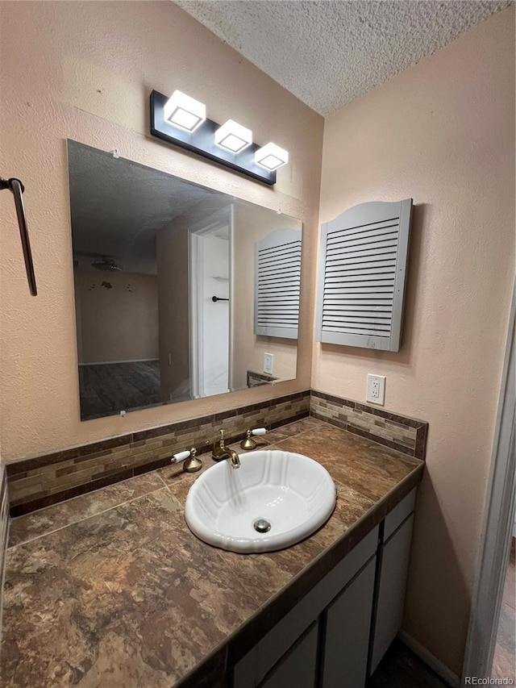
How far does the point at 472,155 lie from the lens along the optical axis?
3.19 feet

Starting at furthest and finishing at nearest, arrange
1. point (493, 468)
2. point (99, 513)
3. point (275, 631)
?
point (493, 468) > point (99, 513) > point (275, 631)

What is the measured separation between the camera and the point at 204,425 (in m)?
1.12

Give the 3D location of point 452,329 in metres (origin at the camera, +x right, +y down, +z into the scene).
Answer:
(0.72, -0.05, 1.04)

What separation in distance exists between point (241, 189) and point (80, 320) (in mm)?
793

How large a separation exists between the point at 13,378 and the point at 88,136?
2.29 feet

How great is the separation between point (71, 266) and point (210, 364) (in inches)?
22.7

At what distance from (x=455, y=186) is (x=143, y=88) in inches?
43.2

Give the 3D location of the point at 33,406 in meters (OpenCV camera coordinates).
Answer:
(-0.62, 0.17, 0.78)

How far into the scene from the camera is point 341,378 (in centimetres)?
140

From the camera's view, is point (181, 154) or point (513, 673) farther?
point (513, 673)

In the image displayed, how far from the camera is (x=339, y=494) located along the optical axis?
2.97 feet

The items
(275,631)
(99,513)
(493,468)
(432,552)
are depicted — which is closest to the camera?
(275,631)

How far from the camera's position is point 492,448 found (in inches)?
38.3

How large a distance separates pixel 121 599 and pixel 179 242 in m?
1.01

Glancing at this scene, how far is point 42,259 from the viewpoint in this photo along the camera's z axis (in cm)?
77

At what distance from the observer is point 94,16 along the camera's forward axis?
0.79m

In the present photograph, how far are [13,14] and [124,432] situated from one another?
113 cm

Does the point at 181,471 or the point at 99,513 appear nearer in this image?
the point at 99,513

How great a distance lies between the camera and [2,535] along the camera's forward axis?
0.60m

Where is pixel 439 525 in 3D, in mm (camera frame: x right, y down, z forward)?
(713, 715, 1116)

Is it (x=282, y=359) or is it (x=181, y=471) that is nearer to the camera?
(x=181, y=471)

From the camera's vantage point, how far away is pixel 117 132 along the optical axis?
0.85 metres
